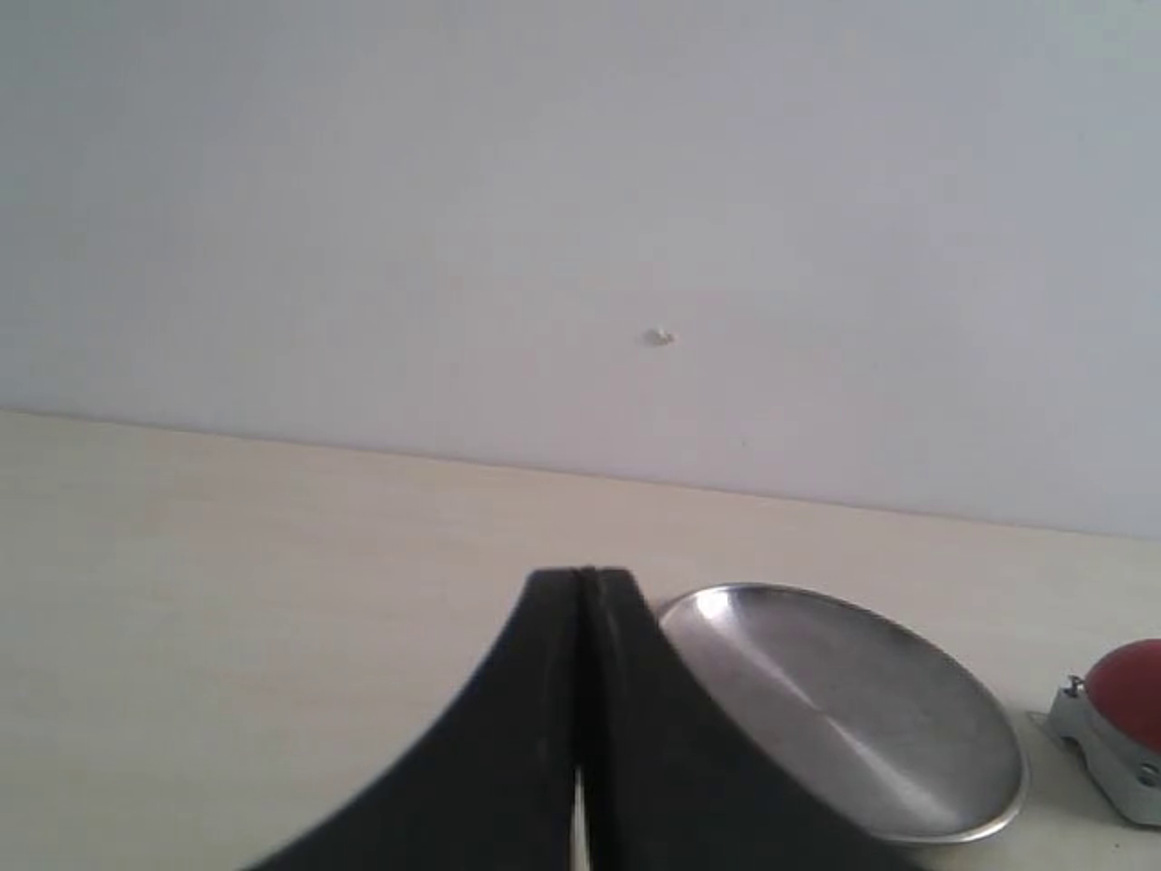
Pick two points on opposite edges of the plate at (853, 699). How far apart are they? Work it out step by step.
Real size ≈ 20.0 cm
Opposite edges: (697, 590), (1011, 819)
Size in the image = √((1011 - 697)² + (819 - 590)²) = 389 px
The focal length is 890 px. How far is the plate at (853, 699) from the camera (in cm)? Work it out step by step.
Distance from the camera = focal length × real size / size in the image = 890 × 20.0 / 389 = 45.8 cm
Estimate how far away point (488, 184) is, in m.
0.651
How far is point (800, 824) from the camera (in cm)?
6.4
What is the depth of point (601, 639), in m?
0.095
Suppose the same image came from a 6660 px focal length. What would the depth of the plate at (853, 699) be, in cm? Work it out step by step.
Distance from the camera = focal length × real size / size in the image = 6660 × 20.0 / 389 = 342.4 cm
